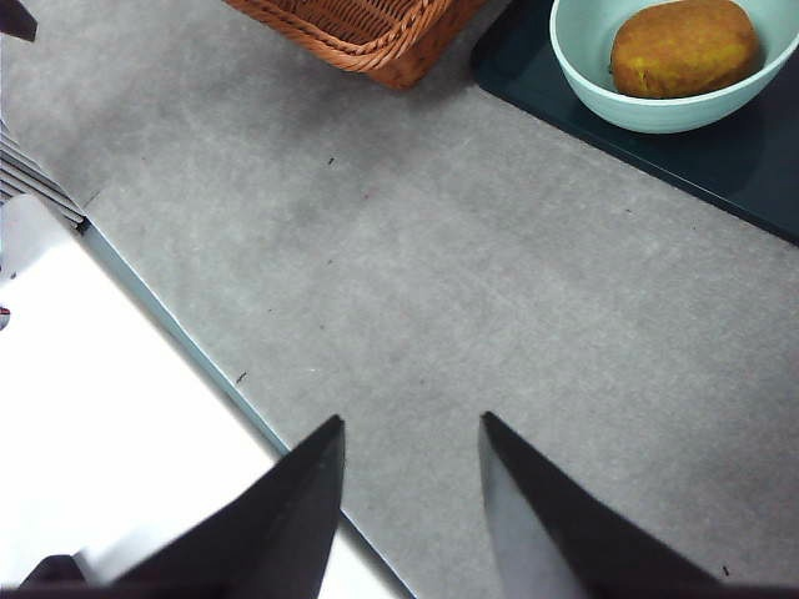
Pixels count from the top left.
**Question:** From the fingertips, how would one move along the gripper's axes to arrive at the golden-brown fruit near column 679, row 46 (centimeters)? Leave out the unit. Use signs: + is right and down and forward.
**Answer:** (13.4, -8.7, 20.2)

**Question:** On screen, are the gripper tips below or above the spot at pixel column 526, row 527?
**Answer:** above

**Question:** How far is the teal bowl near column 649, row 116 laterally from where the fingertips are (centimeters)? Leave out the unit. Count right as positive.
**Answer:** 11.5

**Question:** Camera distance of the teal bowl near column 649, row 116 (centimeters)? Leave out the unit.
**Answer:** 27.3

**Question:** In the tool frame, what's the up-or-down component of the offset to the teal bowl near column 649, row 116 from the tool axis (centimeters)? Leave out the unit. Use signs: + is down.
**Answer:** -5.5

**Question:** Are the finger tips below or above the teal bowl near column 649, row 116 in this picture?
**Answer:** below

